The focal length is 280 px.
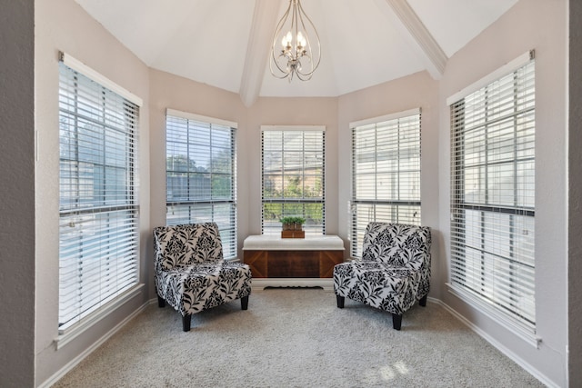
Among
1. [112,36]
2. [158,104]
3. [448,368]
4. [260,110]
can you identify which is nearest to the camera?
[448,368]

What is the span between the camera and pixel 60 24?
1953 mm

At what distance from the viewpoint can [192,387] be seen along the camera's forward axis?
1813 millimetres

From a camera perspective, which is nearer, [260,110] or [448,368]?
[448,368]

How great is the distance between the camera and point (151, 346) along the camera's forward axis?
7.41 ft

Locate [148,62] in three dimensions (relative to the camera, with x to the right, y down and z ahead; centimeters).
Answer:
(-151, -140, 298)

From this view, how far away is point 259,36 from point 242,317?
302 cm

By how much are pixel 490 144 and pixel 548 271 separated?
1071mm

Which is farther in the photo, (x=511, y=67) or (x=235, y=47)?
(x=235, y=47)

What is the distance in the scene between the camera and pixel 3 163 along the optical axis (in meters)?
0.57

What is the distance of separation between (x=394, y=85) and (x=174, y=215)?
3038 millimetres

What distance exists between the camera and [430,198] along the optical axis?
313 centimetres

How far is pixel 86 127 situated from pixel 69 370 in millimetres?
1802

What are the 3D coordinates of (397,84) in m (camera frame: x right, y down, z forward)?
(1.28, -1.31, 3.36)

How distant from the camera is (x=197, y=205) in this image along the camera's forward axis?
348 centimetres

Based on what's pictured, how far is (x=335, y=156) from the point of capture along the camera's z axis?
3.95 m

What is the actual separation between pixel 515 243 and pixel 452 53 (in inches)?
75.0

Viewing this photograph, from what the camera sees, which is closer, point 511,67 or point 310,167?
point 511,67

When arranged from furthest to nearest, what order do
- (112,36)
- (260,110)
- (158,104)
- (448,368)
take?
(260,110), (158,104), (112,36), (448,368)

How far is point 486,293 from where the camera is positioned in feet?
7.93

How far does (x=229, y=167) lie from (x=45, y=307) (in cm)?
234

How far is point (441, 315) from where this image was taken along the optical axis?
2.78m

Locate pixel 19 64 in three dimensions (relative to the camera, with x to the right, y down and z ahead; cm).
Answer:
(-56, -27, 58)
